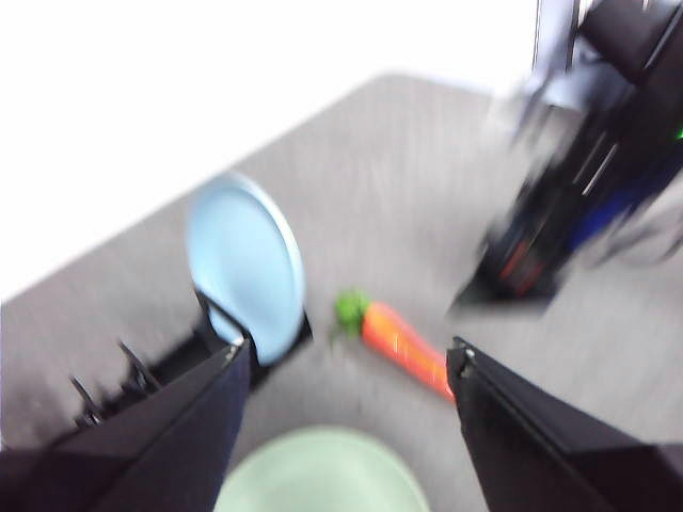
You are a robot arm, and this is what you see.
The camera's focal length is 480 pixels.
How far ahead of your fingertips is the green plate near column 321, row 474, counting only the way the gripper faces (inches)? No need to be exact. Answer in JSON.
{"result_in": 10}
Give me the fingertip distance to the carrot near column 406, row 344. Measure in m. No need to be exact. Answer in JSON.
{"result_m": 0.40}
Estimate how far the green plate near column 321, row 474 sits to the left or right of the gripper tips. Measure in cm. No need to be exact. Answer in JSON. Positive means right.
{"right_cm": -3}
